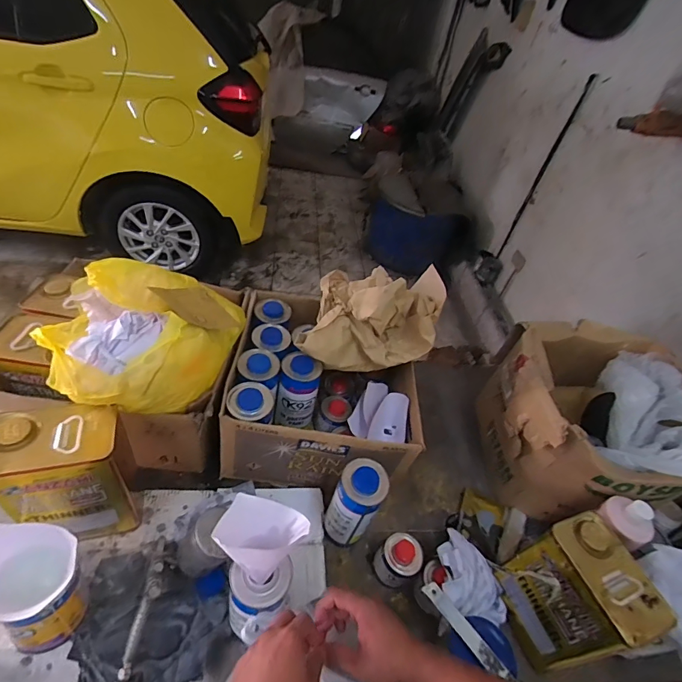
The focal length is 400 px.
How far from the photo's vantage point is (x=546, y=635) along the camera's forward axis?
26.66 inches

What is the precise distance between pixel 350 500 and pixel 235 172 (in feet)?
5.666

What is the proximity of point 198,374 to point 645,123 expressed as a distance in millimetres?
1648

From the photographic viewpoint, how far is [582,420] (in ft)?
3.003

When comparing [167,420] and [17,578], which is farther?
[167,420]

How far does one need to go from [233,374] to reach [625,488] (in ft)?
2.461

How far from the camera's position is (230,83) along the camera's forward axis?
1782mm

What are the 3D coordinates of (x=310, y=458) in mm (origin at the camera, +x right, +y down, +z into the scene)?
(-59, 224, 766)

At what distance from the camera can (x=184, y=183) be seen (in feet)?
6.296

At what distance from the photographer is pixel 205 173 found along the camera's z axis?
1907mm

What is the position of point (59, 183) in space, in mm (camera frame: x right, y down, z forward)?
(-1286, -720, 1839)

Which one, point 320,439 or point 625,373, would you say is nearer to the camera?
point 320,439

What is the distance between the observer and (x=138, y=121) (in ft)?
5.720

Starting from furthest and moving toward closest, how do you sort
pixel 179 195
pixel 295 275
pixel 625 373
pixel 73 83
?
pixel 295 275 > pixel 179 195 > pixel 73 83 > pixel 625 373

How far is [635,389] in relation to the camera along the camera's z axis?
81.9cm

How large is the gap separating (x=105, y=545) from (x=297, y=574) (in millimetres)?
339

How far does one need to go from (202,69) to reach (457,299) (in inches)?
75.07

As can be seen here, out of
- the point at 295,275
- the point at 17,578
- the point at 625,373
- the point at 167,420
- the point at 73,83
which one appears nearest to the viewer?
the point at 17,578

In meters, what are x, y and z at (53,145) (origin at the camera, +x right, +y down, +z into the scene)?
(-1.254, -0.855, 1.759)

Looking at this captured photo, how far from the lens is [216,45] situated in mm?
1737

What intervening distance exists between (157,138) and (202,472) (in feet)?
5.219

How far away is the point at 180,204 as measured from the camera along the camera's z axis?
1.983m
